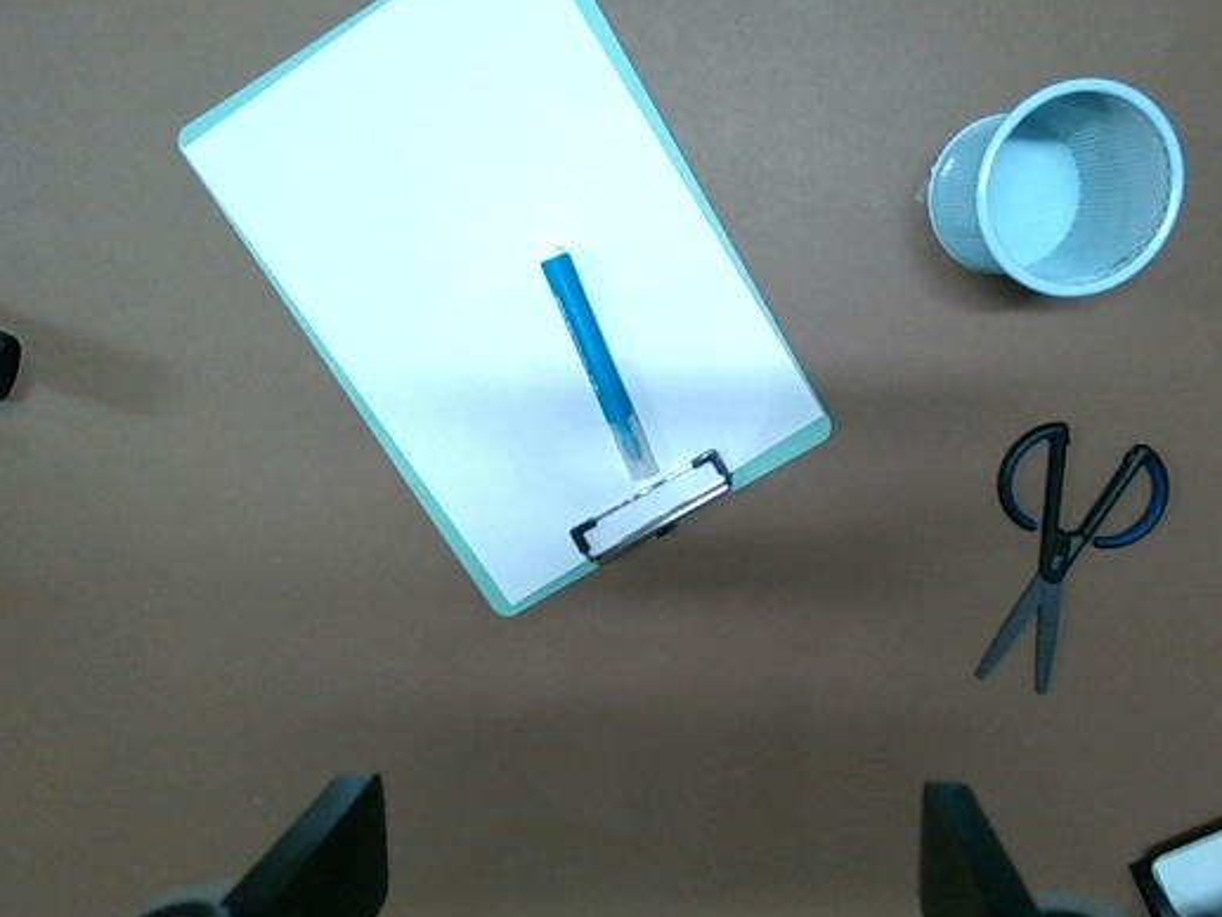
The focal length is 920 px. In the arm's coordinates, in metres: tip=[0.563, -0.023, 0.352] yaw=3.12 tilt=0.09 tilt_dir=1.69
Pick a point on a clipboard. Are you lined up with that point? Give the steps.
Clipboard: pixel (471, 131)
Going straight down, the gripper lands at: (687, 447)
Gap right in the image ≈ -0.109 m
Gap up in the image ≈ 0.169 m
Image right, in the arm's axes = (cos(yaw), sin(yaw)) = (cos(3.12), sin(3.12)) = (-1.000, 0.022)
Image up, in the arm's axes = (-sin(yaw), cos(yaw)) = (-0.022, -1.000)
Move = gap right × image right + gap up × image up = -0.109 × (-1.000, 0.022) + 0.169 × (-0.022, -1.000) = (0.105, -0.171) m
New position = tip + move = (0.563, -0.023) + (0.105, -0.171) = (0.668, -0.194) m
Distance to move = √(0.105² + (-0.171)²) = 0.201 m
Lined up (within 0.02 m)? 0.201 ≥ 0.02, so no
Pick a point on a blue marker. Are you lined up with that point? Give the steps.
Blue marker: pixel (561, 272)
Going straight down, the gripper lands at: (687, 447)
Gap right in the image ≈ -0.064 m
Gap up in the image ≈ 0.096 m
Image right, in the arm's axes = (cos(yaw), sin(yaw)) = (cos(3.12), sin(3.12)) = (-1.000, 0.022)
Image up, in the arm's axes = (-sin(yaw), cos(yaw)) = (-0.022, -1.000)
Move = gap right × image right + gap up × image up = -0.064 × (-1.000, 0.022) + 0.096 × (-0.022, -1.000) = (0.062, -0.097) m
New position = tip + move = (0.563, -0.023) + (0.062, -0.097) = (0.625, -0.120) m
Distance to move = √(0.062² + (-0.097)²) = 0.115 m
Lined up (within 0.02 m)? 0.115 ≥ 0.02, so no
